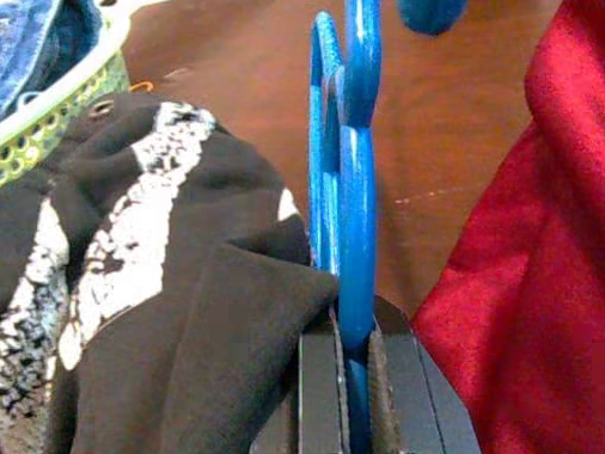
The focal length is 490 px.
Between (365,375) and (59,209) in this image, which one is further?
(59,209)

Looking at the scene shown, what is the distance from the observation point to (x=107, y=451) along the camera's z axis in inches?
3.33

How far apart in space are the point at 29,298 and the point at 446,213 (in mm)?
172

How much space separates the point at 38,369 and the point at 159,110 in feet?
0.307

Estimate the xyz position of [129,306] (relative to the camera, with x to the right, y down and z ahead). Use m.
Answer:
(-0.040, 0.018, 0.110)

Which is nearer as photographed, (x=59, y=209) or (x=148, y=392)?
(x=148, y=392)

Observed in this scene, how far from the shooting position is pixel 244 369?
0.077 meters

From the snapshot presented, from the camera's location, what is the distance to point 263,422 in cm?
7.3

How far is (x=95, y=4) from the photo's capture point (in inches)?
12.56

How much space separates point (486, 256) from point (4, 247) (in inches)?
7.06

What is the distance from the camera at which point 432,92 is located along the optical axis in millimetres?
293

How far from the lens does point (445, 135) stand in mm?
263

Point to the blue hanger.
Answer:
(355, 235)

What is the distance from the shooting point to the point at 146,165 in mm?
156

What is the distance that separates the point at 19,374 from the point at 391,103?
9.65 inches

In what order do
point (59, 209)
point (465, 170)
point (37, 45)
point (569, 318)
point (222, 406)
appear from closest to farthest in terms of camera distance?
point (222, 406)
point (569, 318)
point (59, 209)
point (465, 170)
point (37, 45)

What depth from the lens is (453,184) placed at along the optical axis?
0.777 feet

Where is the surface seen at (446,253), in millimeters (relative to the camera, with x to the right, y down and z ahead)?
(62, 12, 208)
